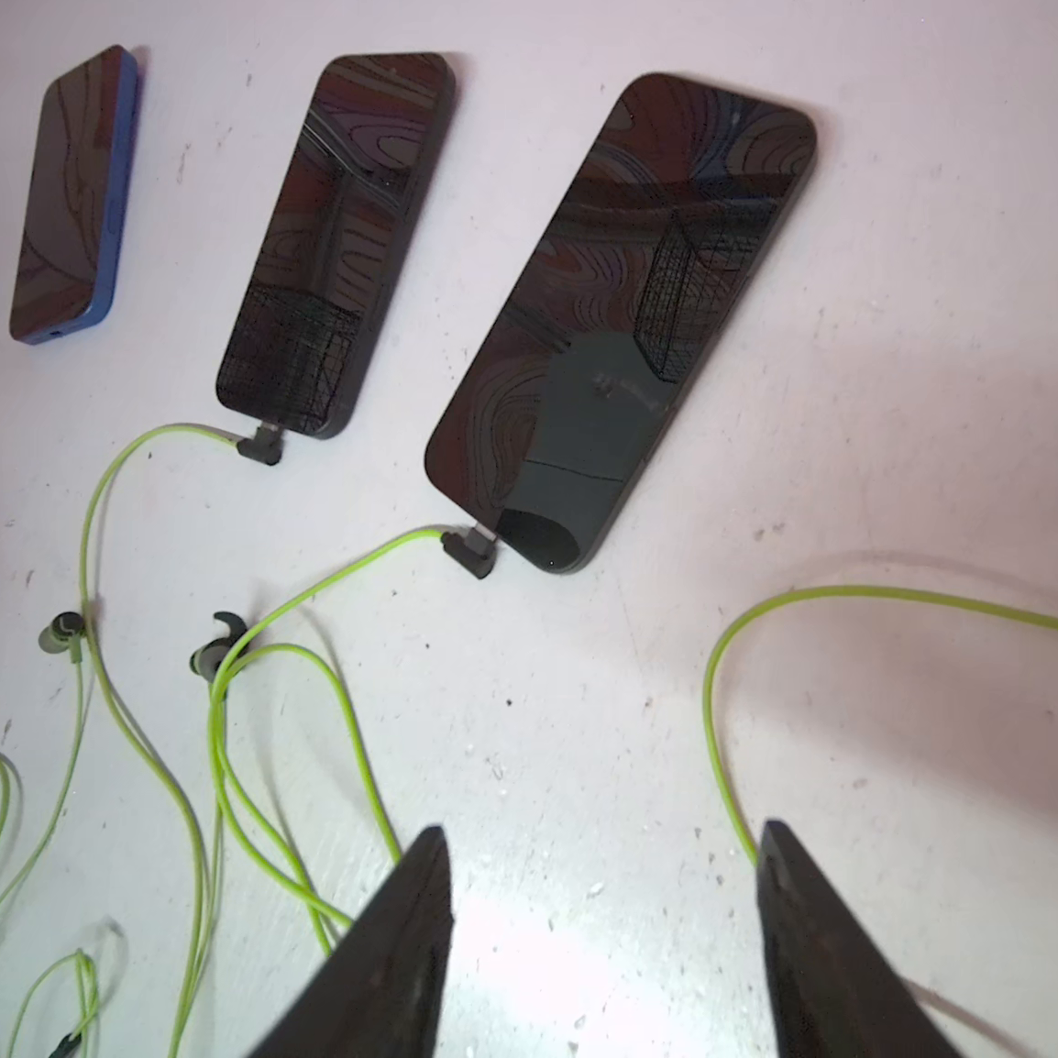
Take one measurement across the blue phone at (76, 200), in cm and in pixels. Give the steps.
Actual size: about 15.5 cm
Edge pixels: (57, 335), (98, 54)
Size in the image = sqrt((98 - 57)^2 + (335 - 54)^2) = 284 px
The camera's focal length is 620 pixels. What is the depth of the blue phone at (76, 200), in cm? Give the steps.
Distance = focal length * actual size / size in the image = 620 * 15.5 / 284 = 33.8 cm
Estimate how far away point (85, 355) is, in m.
0.31
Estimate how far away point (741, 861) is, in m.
0.16
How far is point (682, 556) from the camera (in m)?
0.18
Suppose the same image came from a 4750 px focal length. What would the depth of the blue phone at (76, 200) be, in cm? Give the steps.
Distance = focal length * actual size / size in the image = 4750 * 15.5 / 284 = 259.2 cm
